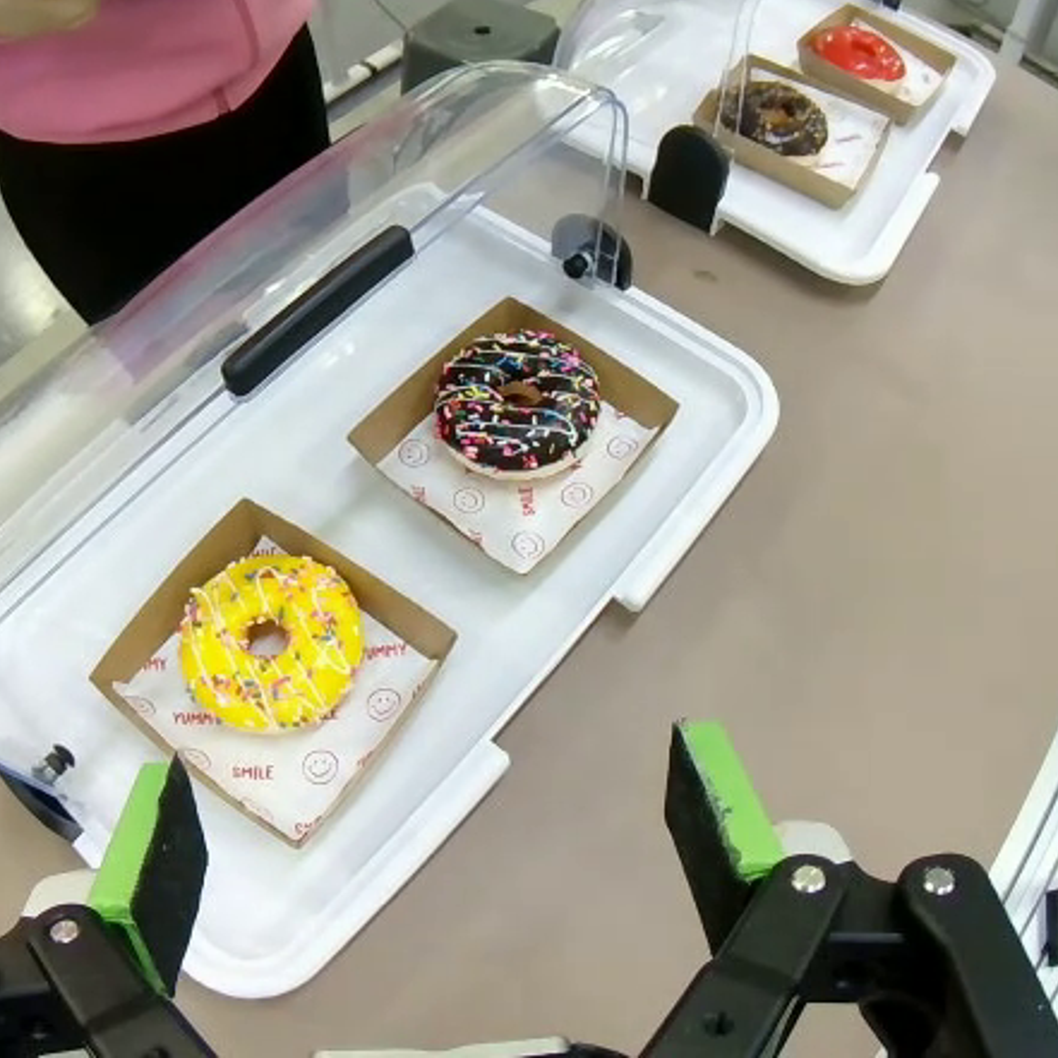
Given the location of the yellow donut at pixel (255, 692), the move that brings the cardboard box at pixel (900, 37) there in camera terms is 22.5 inches to the left, 21.9 inches down and 11.1 inches back.
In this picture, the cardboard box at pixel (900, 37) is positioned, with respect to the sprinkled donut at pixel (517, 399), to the right.
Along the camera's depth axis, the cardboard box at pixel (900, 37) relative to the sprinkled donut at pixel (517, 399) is farther.
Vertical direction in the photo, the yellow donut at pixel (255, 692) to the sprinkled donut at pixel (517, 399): up.
